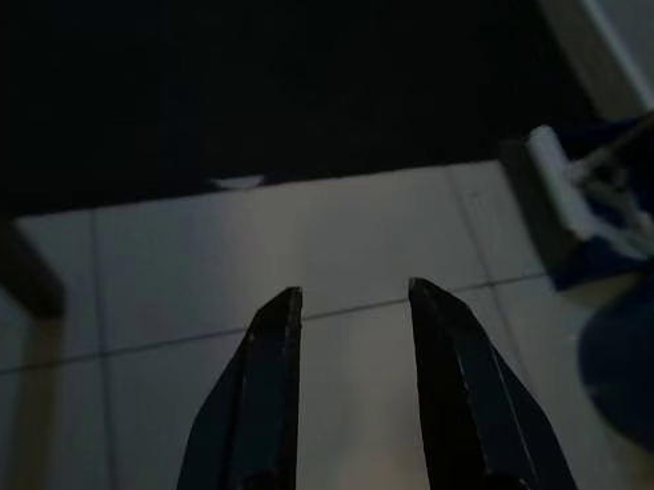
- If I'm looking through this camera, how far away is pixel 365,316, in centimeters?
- 80.1 cm
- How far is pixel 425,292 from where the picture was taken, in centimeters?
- 10.9 cm
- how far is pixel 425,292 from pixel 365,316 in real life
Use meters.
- 0.699 m
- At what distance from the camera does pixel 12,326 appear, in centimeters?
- 70.6 cm
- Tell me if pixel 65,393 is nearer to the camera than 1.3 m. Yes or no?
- Yes
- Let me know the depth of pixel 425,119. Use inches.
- 38.0 in
